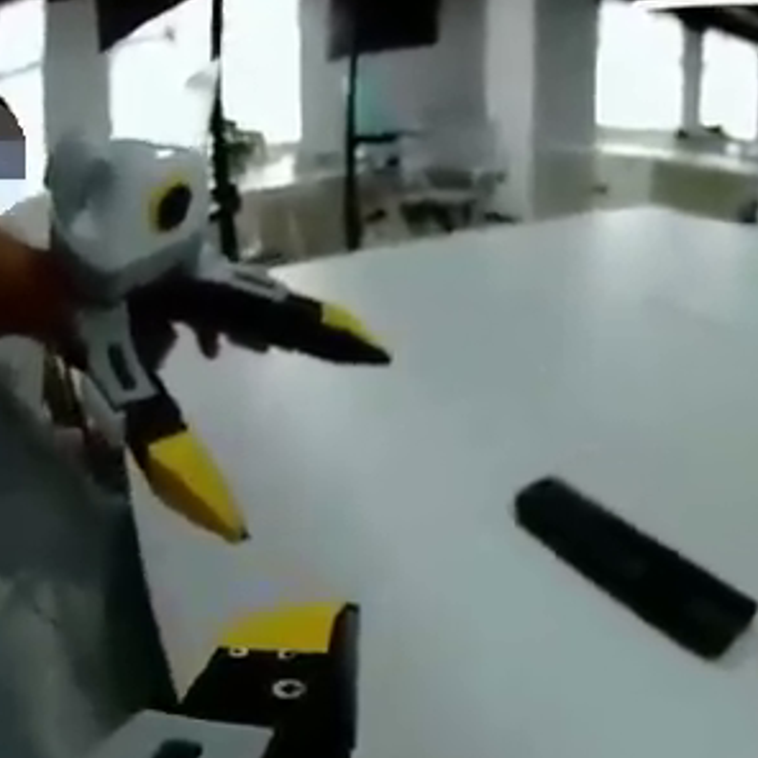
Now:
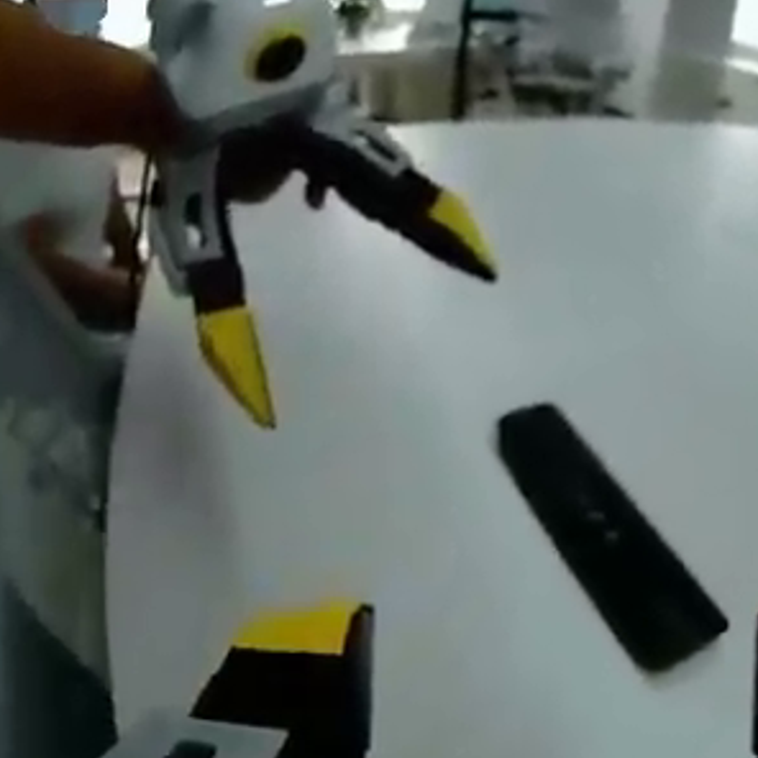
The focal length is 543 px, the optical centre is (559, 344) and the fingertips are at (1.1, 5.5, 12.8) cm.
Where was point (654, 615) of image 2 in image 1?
[691, 616]
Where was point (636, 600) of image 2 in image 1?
[672, 608]
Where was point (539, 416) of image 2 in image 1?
[546, 489]
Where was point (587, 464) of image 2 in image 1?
[601, 516]
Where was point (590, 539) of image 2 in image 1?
[620, 572]
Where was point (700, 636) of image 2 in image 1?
[737, 622]
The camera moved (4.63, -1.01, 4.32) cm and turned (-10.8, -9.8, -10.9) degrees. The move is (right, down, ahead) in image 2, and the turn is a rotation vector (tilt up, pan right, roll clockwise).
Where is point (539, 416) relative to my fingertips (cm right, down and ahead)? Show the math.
Match in image 1: (546, 489)
Lens distortion: small
With the camera's turn undone = (546, 489) rotated by (10.8, 9.8, 10.9) degrees = (621, 388)
Shift in x = 621 − 539 = 82 px
Pixels from centre = 621 − 559 = 62 px
Depth = (focal length × move right − pixels from centre × move ahead) / shift = (543 × 4.63 − 62 × 4.32) / 82 = (2514.09 − 267.84) / 82 = 2246.25 / 82 = 27.4 cm
Right of the camera = (x − centre x) × depth / focal length = (539 − 559) × 27.4 / 543 = -1.0 cm
Down from the camera = (y − centre y) × depth / focal length = (416 − 344) × 27.4 / 543 = 3.6 cm
Offset = (right, down, depth) − fingertips = (-1.0, 3.6, 27.4) − (1.1, 5.5, 12.8) = (-2.1, -1.9, 14.6) cm
Between the fingers? no
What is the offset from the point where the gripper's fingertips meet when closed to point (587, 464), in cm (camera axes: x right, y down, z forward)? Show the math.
Match in image 1: (601, 516)
Lens distortion: small
With the camera's turn undone = (601, 516) rotated by (10.8, 9.8, 10.9) degrees = (669, 425)
Shift in x = 669 − 587 = 82 px
Pixels from centre = 669 − 559 = 110 px
Depth = (focal length × move right − pixels from centre × move ahead) / shift = (543 × 4.63 − 110 × 4.32) / 82 = (2514.09 − 475.2) / 82 = 2038.89 / 82 = 24.9 cm
Right of the camera = (x − centre x) × depth / focal length = (587 − 559) × 24.9 / 543 = 1.3 cm
Down from the camera = (y − centre y) × depth / focal length = (464 − 344) × 24.9 / 543 = 5.5 cm
Offset = (right, down, depth) − fingertips = (1.3, 5.5, 24.9) − (1.1, 5.5, 12.8) = (0.2, 0.0, 12.1) cm
Between the fingers? no
